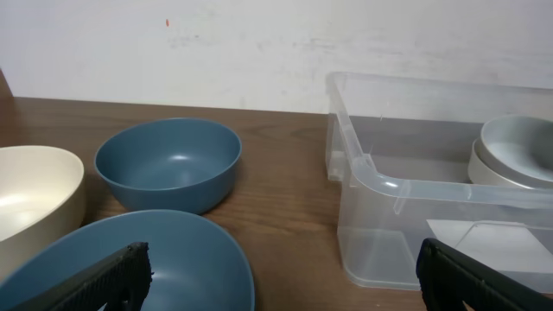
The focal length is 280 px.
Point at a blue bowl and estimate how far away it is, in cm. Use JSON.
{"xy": [166, 162], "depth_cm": 40.1}
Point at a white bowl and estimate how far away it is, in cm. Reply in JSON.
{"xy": [41, 169], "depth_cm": 33.3}
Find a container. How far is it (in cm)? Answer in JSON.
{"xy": [406, 122], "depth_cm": 43.9}
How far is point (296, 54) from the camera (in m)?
0.542
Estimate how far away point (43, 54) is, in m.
0.552
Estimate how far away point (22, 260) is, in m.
0.225
